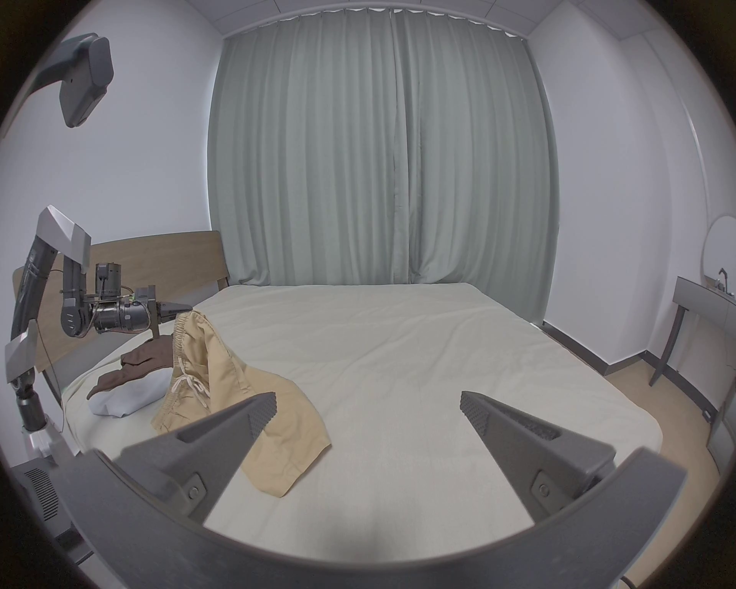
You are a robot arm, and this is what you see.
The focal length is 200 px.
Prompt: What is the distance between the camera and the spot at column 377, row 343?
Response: 68.3 cm

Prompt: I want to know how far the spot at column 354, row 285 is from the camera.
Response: 145.6 cm

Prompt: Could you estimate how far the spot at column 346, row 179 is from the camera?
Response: 124.4 cm

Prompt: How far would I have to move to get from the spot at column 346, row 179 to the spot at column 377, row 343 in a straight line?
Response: 112.8 cm

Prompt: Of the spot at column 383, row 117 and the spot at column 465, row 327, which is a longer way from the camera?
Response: The spot at column 383, row 117

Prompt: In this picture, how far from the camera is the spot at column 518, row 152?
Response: 106.7 cm

